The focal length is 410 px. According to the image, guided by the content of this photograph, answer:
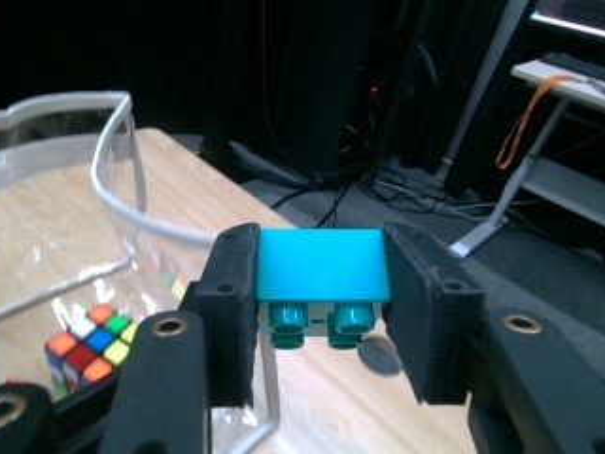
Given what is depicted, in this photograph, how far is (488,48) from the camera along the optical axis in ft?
6.44

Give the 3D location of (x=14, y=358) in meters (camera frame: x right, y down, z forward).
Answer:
(-0.248, 0.113, 0.340)

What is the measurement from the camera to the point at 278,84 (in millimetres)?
1711

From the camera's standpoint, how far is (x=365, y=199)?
1965 millimetres

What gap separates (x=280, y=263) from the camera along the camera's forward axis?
93 mm

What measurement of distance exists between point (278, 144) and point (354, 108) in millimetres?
389

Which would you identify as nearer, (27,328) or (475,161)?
(27,328)

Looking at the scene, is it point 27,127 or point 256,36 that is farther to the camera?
point 256,36

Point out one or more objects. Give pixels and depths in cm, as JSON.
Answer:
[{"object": "turquoise building brick", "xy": [320, 265], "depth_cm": 9.3}]

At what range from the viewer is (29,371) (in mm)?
333

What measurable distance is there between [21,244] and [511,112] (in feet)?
6.43

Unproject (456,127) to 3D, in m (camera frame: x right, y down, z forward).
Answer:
(0.800, -0.518, 2.176)

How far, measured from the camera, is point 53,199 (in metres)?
0.52

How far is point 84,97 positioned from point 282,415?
11.99 inches

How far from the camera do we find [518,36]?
1.73 metres

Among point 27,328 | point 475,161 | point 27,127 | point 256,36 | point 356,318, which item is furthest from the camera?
point 475,161

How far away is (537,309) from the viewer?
5.143 feet

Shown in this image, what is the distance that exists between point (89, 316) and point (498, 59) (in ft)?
7.01
